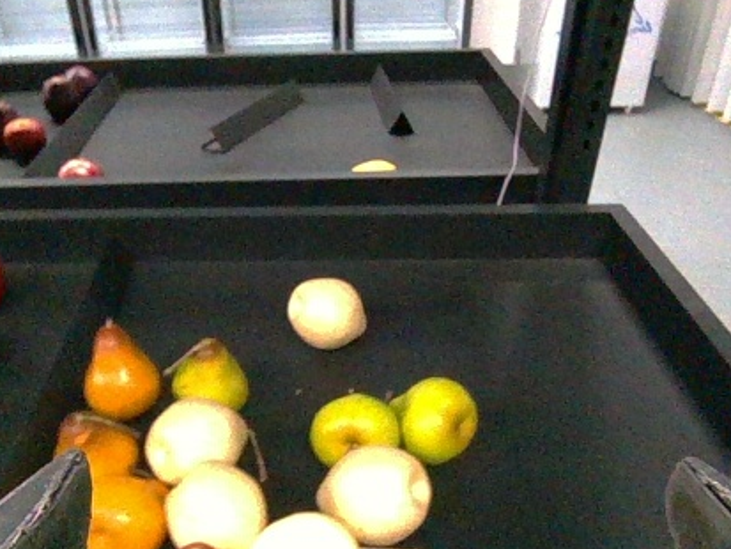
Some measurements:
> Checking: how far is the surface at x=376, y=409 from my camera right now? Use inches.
Around 25.3 inches
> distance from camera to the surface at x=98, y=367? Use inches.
Around 27.5 inches
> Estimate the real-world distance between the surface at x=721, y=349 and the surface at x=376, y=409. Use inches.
Around 13.8 inches
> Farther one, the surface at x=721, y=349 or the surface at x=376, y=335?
The surface at x=376, y=335
